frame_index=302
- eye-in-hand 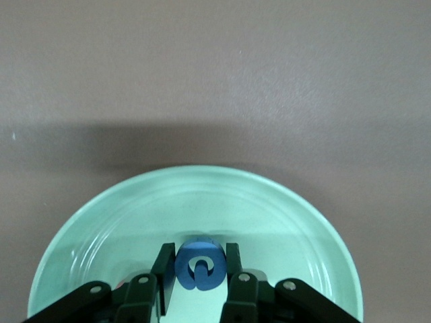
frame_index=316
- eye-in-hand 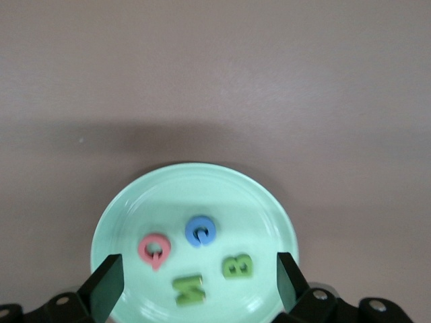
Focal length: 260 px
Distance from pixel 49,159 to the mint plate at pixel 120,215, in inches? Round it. 3
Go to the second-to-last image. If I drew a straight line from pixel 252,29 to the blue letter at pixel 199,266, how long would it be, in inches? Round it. 6
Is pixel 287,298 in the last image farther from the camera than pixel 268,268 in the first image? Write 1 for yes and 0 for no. 0
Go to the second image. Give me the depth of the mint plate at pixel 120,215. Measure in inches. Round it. 10
